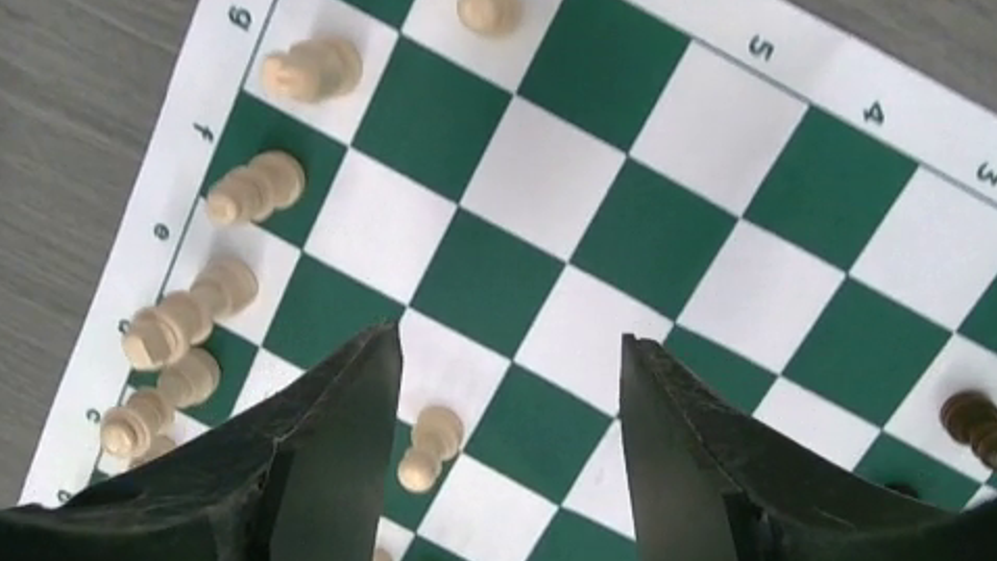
If the tiny cream chess pawn located at 436,434 is pushed straight away from the dark brown pawn located at 973,422, which way does the tiny cream chess pawn located at 436,434 slide in the image, right or left? Answer: Left.
If I pad the canvas so the green-and-white checked board located at 687,163 ends up centred, which side needs no padding, left or right? Answer: Left.
If a scanner swept across the photo starting from its left edge, which would it reach first, the tiny cream chess pawn located at 436,434 or the dark brown pawn located at 973,422? Answer: The tiny cream chess pawn.
